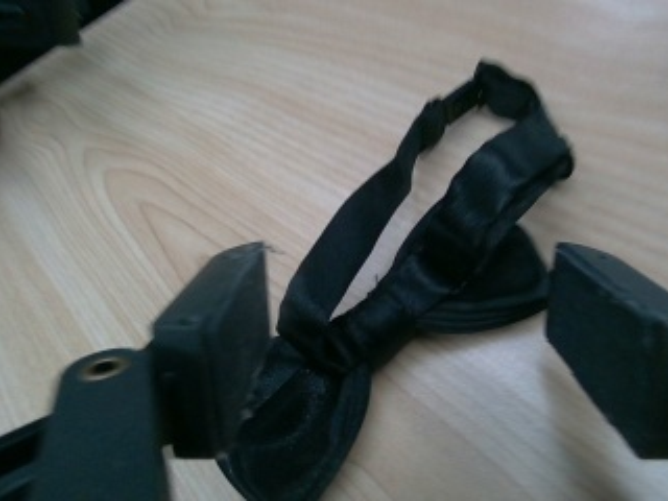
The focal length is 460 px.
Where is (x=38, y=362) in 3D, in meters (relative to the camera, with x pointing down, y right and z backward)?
(0.039, -0.102, -0.166)

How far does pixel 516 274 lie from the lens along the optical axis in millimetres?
116

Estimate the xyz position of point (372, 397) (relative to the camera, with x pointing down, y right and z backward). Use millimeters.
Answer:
(38, 10, -118)

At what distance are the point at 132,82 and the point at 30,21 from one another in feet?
0.233

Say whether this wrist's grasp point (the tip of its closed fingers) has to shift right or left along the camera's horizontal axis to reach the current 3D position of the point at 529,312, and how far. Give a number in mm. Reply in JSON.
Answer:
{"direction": "right", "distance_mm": 32}

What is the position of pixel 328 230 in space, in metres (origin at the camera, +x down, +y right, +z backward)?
(-0.005, -0.001, -0.123)

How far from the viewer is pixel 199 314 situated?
0.227 ft

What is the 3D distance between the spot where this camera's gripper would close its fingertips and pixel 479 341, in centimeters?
2.7

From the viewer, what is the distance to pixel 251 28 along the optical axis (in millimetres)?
263

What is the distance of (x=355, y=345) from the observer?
11.3 cm

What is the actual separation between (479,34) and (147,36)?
0.217 meters

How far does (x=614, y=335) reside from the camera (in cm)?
6.9

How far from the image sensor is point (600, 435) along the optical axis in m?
0.096

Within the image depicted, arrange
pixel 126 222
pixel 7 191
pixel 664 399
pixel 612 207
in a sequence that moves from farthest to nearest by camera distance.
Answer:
pixel 7 191 → pixel 126 222 → pixel 612 207 → pixel 664 399

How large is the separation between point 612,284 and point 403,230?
8.0 cm

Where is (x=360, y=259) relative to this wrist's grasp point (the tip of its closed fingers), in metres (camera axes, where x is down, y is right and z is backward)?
(-0.004, -0.011, -0.013)

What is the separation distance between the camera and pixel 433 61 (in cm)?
19.2

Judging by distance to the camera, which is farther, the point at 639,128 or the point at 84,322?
the point at 84,322

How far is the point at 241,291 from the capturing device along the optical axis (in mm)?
81

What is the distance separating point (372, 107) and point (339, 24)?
0.252 feet

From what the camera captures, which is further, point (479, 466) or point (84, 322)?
point (84, 322)

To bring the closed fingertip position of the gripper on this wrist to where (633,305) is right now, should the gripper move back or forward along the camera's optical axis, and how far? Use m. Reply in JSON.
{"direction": "back", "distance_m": 0.046}

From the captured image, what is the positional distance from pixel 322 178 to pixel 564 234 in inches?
3.45

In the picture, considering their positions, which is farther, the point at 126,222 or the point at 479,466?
the point at 126,222

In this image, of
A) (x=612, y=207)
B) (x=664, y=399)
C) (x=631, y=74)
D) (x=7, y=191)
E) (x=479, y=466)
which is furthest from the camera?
(x=7, y=191)

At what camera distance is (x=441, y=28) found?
0.205m

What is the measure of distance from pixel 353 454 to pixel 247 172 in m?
0.120
